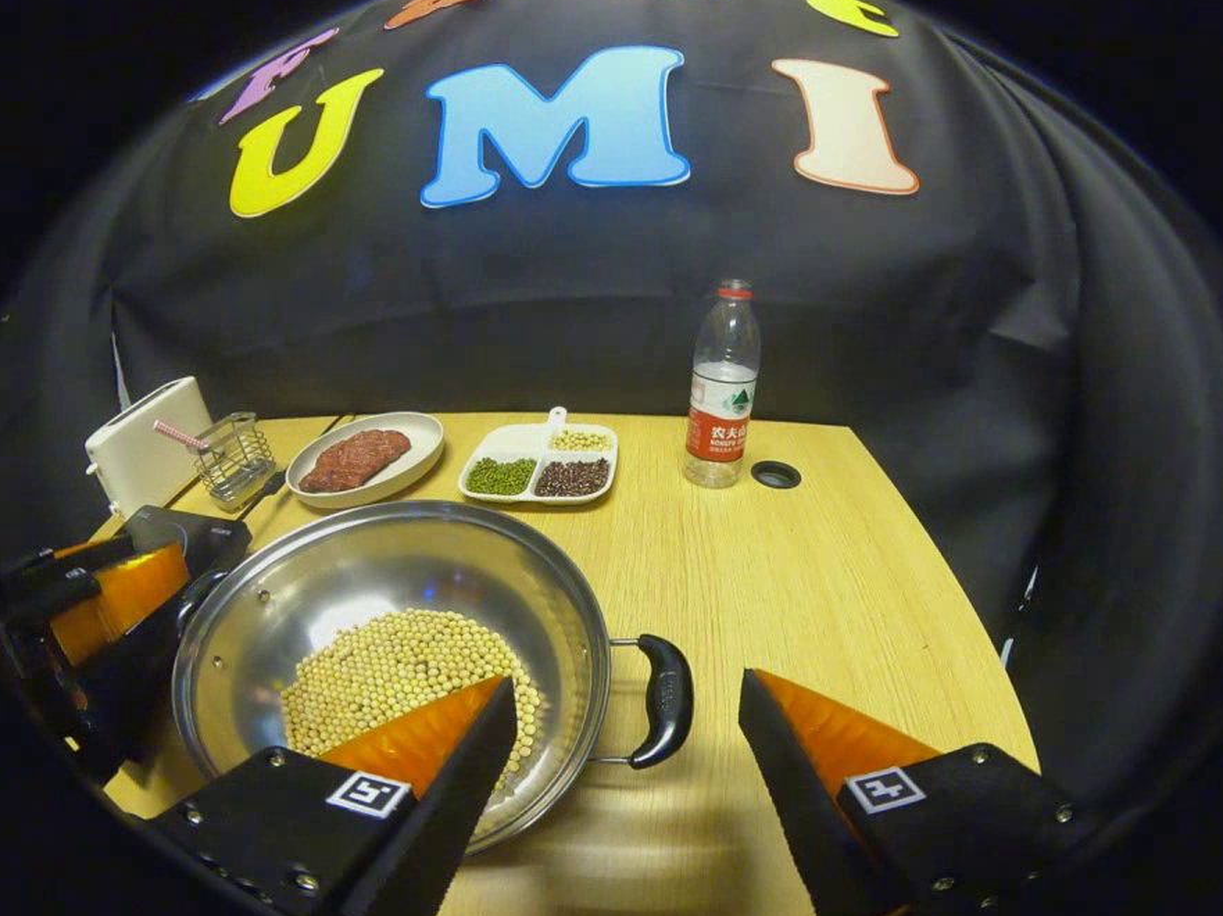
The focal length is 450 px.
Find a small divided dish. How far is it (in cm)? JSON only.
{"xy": [512, 443], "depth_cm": 48.8}
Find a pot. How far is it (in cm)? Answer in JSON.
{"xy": [407, 554], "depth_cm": 28.7}
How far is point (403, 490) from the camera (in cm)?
43.6
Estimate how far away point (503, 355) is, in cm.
54.3
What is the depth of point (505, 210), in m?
0.42
